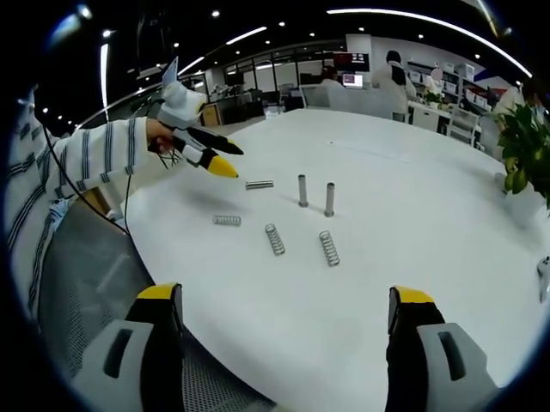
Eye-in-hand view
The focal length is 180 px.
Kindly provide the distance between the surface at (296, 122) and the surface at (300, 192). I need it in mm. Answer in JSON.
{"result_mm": 647}
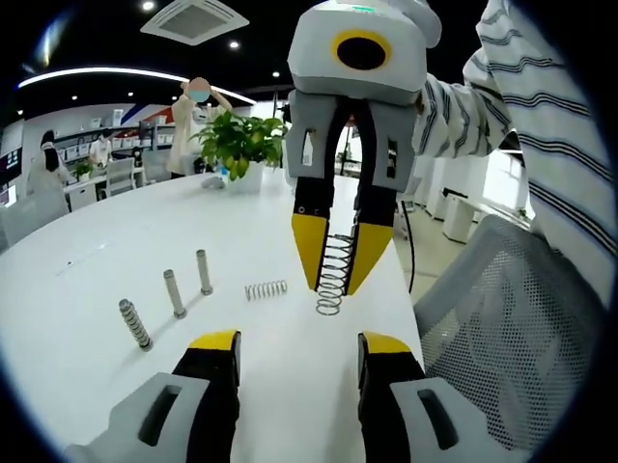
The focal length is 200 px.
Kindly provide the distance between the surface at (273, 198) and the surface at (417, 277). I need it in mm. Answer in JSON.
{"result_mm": 1773}
